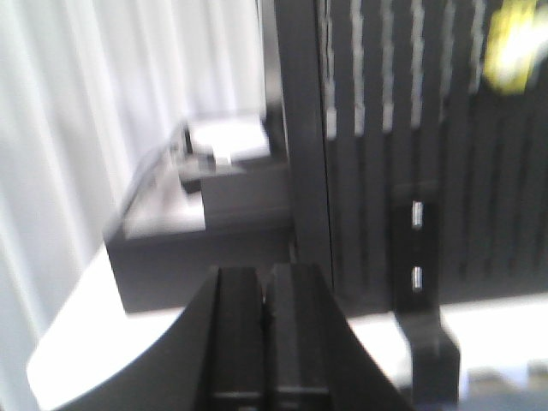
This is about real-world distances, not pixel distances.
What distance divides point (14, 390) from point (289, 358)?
1434mm

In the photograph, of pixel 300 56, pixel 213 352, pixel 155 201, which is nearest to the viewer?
pixel 213 352

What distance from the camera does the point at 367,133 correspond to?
0.792ft

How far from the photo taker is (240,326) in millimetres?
86

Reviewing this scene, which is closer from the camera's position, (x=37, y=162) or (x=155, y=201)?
(x=155, y=201)

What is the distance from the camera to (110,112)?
3.120ft

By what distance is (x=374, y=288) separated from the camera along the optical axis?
0.916 feet

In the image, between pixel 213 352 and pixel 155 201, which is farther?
pixel 155 201

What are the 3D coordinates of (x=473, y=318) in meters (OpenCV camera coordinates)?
(0.138, 0.087, 0.282)

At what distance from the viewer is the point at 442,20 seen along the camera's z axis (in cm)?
22.2

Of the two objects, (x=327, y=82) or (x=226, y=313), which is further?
(x=327, y=82)

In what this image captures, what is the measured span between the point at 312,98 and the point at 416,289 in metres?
0.143

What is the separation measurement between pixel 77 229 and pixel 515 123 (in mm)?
994

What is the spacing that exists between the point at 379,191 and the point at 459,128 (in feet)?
0.185

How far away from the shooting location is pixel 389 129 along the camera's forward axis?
0.791 feet

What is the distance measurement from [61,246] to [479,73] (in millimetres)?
1075

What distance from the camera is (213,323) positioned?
8.4cm

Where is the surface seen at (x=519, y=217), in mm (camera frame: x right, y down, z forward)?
(158, 19, 265)

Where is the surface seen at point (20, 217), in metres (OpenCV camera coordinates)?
(-0.597, 0.073, 1.046)

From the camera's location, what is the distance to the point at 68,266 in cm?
110.2

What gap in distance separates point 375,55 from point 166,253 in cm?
18.8

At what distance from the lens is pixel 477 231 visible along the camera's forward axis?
267 millimetres

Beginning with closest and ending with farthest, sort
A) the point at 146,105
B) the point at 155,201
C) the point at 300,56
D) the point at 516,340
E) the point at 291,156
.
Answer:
the point at 300,56 < the point at 291,156 < the point at 516,340 < the point at 155,201 < the point at 146,105
